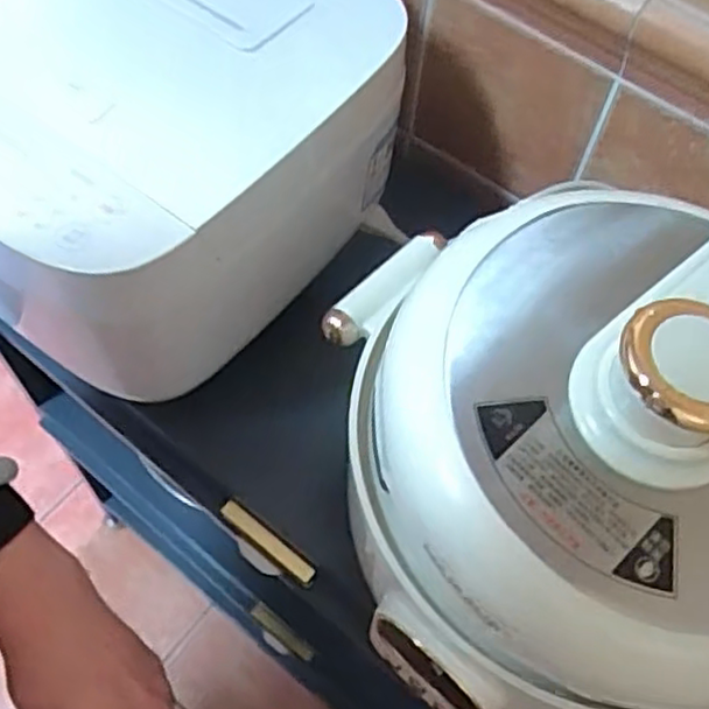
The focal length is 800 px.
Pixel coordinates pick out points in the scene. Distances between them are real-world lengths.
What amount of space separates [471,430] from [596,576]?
7.6cm

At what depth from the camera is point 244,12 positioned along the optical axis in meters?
0.49

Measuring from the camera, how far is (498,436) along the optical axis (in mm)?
339

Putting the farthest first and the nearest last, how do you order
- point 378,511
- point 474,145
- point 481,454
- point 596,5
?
point 474,145 → point 596,5 → point 378,511 → point 481,454

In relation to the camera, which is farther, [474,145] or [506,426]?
[474,145]

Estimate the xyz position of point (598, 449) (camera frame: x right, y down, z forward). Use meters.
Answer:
(0.103, 0.040, 0.333)

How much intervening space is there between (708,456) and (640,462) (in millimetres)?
26

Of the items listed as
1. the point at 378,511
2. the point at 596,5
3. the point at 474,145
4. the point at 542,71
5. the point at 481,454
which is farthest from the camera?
the point at 474,145

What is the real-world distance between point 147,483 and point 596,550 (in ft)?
1.95

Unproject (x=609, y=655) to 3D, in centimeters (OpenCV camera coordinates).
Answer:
(10.3, 12.2, 32.2)

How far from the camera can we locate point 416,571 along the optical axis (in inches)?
14.63

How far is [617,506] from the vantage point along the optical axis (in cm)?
32.3

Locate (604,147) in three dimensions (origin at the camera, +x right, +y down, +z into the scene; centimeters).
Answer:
(17.9, -14.7, 56.8)

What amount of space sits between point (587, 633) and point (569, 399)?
95 mm

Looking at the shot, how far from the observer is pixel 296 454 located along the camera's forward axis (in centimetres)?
53.6

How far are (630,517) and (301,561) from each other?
271 millimetres

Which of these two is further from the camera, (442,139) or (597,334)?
(442,139)

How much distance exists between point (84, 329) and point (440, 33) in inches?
13.34

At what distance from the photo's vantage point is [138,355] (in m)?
0.47

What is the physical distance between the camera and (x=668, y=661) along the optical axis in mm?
315

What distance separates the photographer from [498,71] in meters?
0.59

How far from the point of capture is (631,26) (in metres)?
0.47

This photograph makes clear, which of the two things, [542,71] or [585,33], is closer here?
[585,33]
